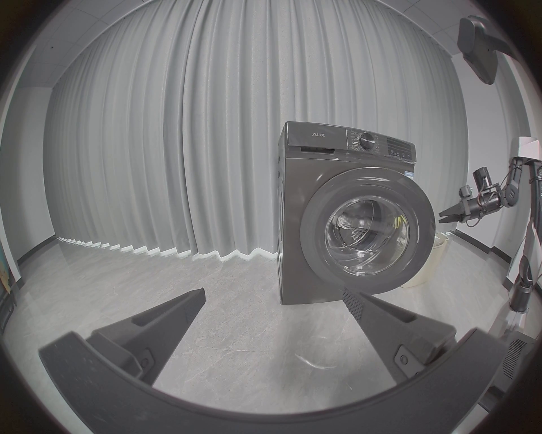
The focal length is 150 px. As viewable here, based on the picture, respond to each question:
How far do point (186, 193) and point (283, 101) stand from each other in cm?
93.8

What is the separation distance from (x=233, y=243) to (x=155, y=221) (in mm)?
700

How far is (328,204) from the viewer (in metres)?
0.51

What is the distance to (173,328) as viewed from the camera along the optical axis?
57 millimetres

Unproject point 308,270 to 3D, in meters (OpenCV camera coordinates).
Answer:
(0.169, 0.240, 0.619)

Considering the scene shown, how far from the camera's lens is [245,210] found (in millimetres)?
1049

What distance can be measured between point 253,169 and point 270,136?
0.25m

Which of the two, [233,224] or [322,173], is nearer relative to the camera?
[322,173]

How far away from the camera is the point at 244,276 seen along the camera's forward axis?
37.07 inches

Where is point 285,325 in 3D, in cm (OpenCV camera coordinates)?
(7.4, 52.3, 60.0)

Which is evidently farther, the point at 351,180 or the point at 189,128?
the point at 189,128

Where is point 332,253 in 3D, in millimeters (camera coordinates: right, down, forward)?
(273, 162, 604)

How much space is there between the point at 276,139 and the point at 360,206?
0.67 meters

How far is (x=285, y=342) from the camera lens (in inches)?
20.40

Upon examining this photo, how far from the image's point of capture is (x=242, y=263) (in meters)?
1.08

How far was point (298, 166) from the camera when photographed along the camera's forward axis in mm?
478

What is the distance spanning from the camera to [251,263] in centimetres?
108.3

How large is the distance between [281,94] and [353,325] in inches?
56.36

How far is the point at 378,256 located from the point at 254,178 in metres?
0.89

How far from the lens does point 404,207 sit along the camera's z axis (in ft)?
1.72

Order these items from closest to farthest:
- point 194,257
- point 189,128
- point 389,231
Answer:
point 389,231 → point 189,128 → point 194,257

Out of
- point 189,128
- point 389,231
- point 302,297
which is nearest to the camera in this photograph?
point 389,231
